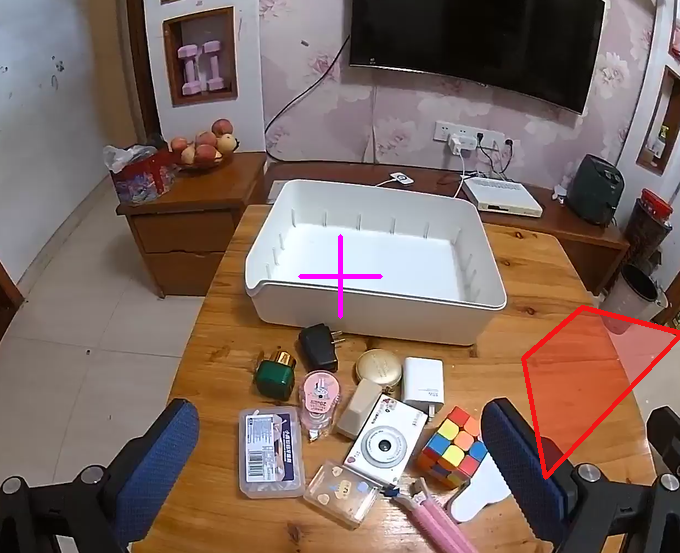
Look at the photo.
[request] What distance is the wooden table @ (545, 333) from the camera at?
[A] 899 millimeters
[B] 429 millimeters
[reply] B
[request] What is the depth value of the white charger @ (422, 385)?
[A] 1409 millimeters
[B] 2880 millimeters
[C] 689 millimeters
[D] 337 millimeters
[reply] D
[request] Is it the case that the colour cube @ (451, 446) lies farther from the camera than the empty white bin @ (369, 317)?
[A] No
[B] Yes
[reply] A
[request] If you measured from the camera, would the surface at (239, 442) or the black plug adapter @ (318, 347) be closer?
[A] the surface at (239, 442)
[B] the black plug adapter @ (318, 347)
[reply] A
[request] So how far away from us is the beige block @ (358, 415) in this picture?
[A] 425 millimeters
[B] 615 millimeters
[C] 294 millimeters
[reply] C
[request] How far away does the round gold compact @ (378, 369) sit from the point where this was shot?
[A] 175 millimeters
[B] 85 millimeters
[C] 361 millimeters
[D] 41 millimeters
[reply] C
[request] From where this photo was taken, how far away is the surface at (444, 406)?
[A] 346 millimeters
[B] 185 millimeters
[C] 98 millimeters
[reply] A
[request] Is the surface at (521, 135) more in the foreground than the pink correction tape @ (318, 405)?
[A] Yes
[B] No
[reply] B
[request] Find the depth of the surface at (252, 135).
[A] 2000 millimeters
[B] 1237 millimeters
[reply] B
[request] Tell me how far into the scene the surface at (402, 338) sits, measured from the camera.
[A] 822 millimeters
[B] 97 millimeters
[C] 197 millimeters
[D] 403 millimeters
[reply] D
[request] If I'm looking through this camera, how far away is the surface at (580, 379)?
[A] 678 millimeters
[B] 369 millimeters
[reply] B
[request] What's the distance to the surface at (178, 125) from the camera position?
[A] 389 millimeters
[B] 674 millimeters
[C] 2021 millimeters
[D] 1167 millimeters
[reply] D
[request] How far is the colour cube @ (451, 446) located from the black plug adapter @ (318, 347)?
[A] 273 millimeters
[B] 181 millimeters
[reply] B
